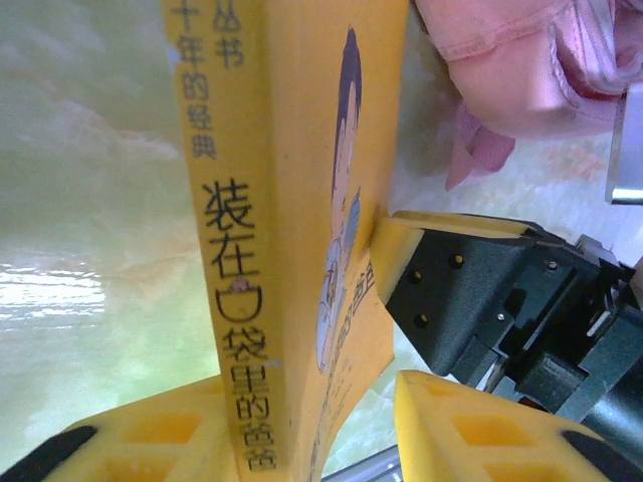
camera-nearest of the spot at (x=486, y=373) and the spot at (x=553, y=399): The spot at (x=553, y=399).
the spot at (x=3, y=164) observed depth: 9.8 centimeters.
straight-line distance the spot at (x=465, y=210) to the spot at (x=580, y=60): 12.4 centimeters.
